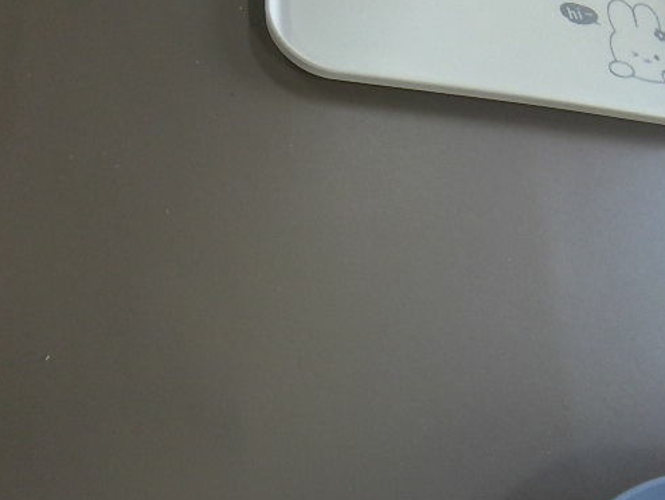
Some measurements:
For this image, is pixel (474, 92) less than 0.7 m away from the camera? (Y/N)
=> Y.
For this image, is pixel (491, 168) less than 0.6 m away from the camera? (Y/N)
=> Y.
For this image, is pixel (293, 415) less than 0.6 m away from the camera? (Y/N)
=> Y.
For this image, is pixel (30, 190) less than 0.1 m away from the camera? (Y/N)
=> N.
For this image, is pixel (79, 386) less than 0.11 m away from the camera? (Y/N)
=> N.
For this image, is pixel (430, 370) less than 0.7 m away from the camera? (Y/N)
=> Y.
